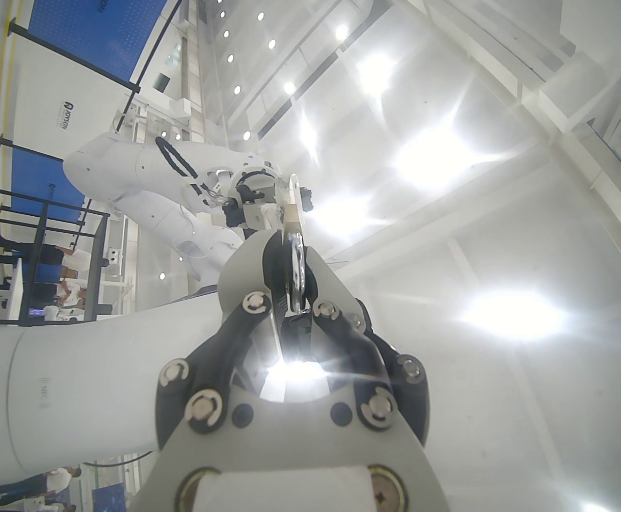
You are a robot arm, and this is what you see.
the spot at pixel <59, 422> distance from viewpoint (mm) = 275
3D distance between the spot at pixel <83, 417> and the spot at pixel <129, 446> (mm) = 82
camera range to the spot at pixel <98, 391> (mm) = 314
the spot at pixel <124, 82>/the spot at pixel <97, 395> closer to camera = spot at pixel <97, 395>
which farther the spot at pixel <89, 97> vs the spot at pixel <129, 446> = spot at pixel <89, 97>
the spot at pixel <83, 417> camera range (mm) = 294
